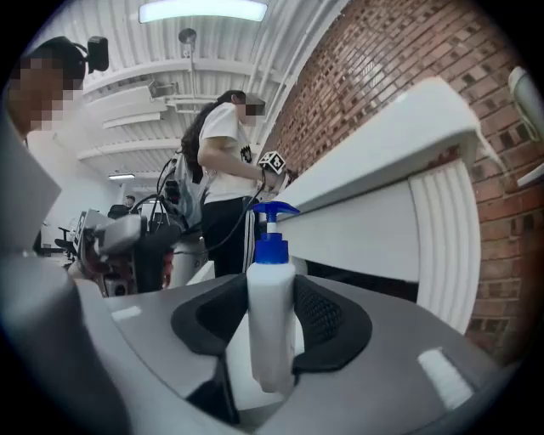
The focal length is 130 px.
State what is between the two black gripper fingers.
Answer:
A white pump bottle
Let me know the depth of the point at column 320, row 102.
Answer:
30.7 inches
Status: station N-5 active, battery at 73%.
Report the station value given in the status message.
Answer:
The station is N-5.
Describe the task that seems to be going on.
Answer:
The gripper seems to be grasping or holding a pump bottle.
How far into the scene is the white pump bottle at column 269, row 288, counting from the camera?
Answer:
3.6 inches
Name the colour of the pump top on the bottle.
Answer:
Blue
